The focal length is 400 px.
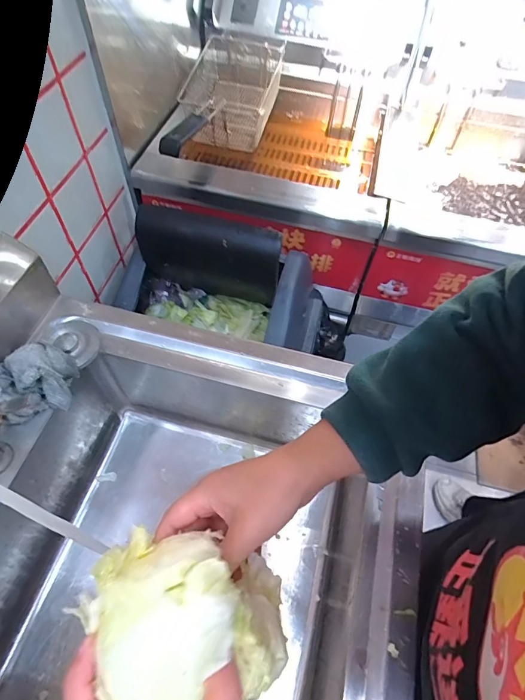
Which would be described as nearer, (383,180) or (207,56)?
(207,56)

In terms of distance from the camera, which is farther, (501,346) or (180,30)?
(180,30)

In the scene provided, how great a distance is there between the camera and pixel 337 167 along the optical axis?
3.475ft

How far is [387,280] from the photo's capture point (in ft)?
2.904

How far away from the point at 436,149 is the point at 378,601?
3.425 ft

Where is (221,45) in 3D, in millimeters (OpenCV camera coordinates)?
(-99, -734, 974)

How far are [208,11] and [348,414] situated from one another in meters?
1.073

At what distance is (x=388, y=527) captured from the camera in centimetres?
45.7

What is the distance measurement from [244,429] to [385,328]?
498mm

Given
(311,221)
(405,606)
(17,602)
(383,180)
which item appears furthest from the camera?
(383,180)

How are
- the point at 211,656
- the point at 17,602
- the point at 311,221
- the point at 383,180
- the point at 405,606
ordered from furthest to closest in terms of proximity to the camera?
the point at 383,180 → the point at 311,221 → the point at 17,602 → the point at 405,606 → the point at 211,656

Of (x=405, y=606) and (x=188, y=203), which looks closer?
(x=405, y=606)

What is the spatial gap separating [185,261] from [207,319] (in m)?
0.145

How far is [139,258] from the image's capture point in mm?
769

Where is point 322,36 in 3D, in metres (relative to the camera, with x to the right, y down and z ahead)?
(0.140, -0.732, 0.942)

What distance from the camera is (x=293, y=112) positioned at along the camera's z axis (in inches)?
41.26

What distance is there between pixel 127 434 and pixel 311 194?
0.567 meters

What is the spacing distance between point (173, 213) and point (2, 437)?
41.0 cm

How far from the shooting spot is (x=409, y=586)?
427 millimetres

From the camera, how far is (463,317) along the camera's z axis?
298 mm

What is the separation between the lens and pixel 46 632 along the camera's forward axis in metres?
0.556

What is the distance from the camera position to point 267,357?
1.892 feet

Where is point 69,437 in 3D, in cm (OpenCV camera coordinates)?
(-28.5, 12.9, 59.4)
